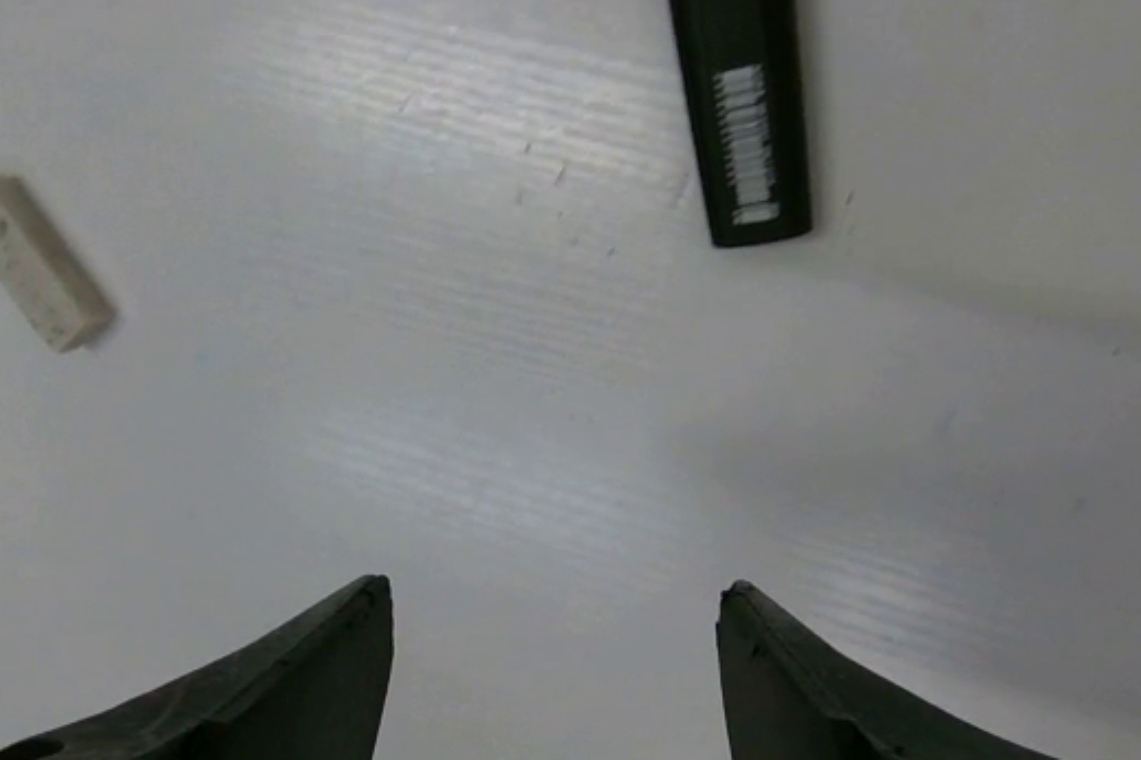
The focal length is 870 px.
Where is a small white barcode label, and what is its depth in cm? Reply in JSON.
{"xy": [739, 91], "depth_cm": 18.6}
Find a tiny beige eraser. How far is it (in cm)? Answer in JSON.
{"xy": [20, 245], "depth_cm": 26.7}
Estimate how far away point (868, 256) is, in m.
0.203
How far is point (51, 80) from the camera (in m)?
0.254
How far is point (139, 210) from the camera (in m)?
0.261
